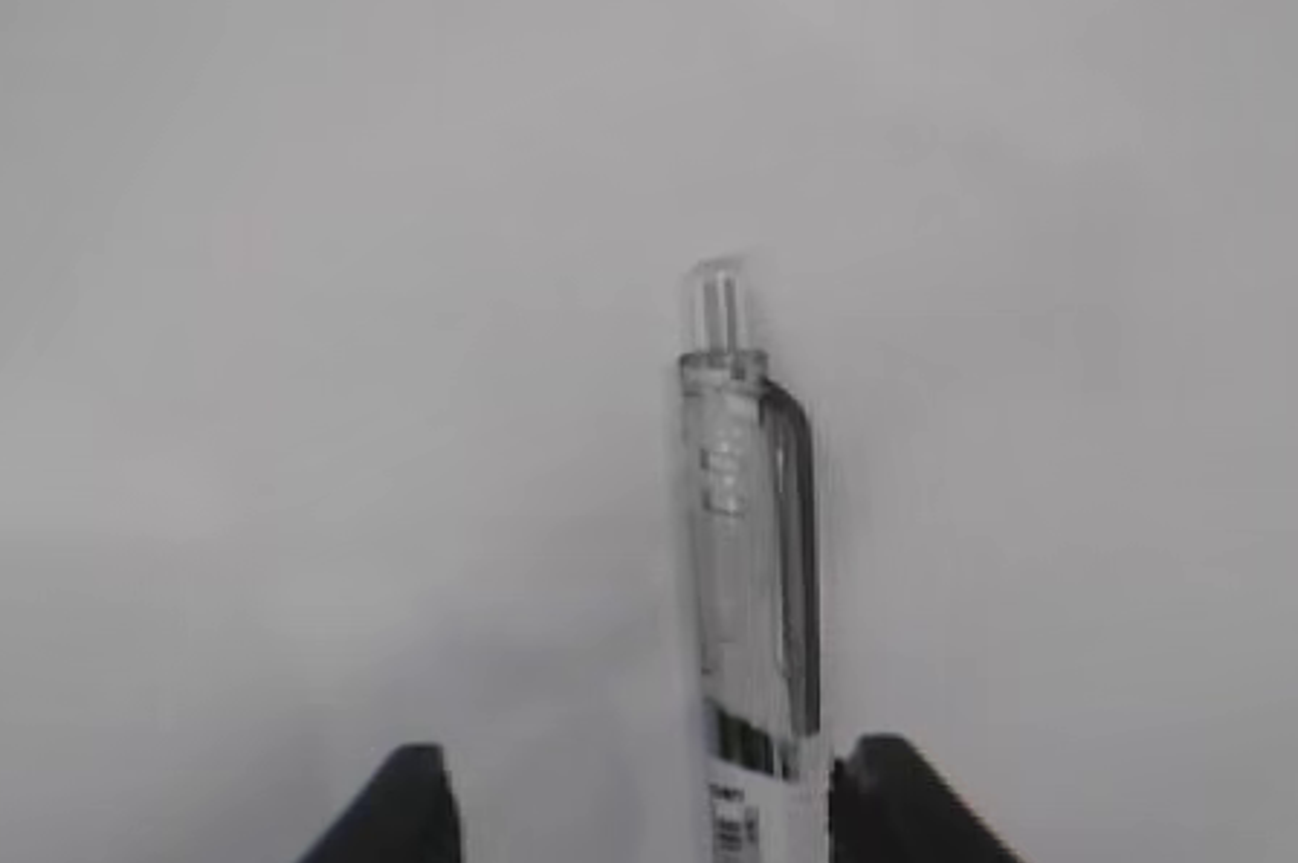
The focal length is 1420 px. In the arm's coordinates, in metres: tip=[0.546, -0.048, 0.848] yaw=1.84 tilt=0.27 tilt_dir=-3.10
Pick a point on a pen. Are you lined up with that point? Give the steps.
Pen: pixel (748, 479)
Going straight down, the gripper lands at: (600, 597)
Error right in the image ≈ 0.019 m
Error up in the image ≈ 0.016 m
Image right, in the arm's axes = (cos(yaw), sin(yaw)) = (cos(1.84), sin(1.84)) = (-0.266, 0.964)
Image up, in the arm's axes = (-sin(yaw), cos(yaw)) = (-0.964, -0.266)
Move = error right · image right + error up · image up = 0.019 · (-0.266, 0.964) + 0.016 · (-0.964, -0.266) = (-0.020, 0.014) m
New position = tip + move = (0.546, -0.048) + (-0.020, 0.014) = (0.526, -0.034) m
Length of the move = √((-0.020)² + 0.014²) = 0.024 m
Lined up (within 0.02 m)? 0.024 ≥ 0.02, so no
